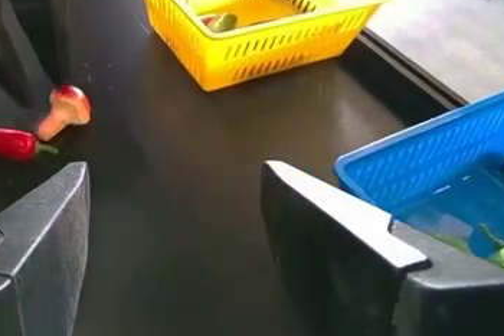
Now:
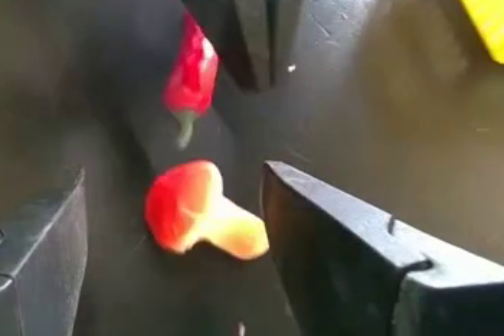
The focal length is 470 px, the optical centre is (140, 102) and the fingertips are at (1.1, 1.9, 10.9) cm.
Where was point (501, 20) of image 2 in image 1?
[195, 68]
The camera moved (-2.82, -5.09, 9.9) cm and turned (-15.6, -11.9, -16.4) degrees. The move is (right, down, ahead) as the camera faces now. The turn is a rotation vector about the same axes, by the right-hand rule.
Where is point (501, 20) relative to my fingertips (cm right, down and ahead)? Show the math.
Same point in image 1: (195, 68)
Lens distortion: small
With the camera's turn undone = (195, 68) rotated by (15.6, 11.9, 16.4) degrees = (331, -36)
Shift in x = 331 - 501 = -170 px
Pixels from centre = 331 - 140 = 191 px
Depth = (focal length * move right - pixels from centre * move ahead) / shift = (470 * (-2.82) - 191 * 9.9) / (-170) = (-1325.4 - 1890.9) / (-170) = -3216.3 / (-170) = 18.9 cm
Right of the camera: about 14.7 cm
Down from the camera: about -3.3 cm
From the fingertips = (right, down, depth) - fingertips = (14.7, -3.3, 18.9) - (1.1, 1.9, 10.9) = (13.6, -5.2, 8.0) cm
Would the fingertips close on that exact spot? no
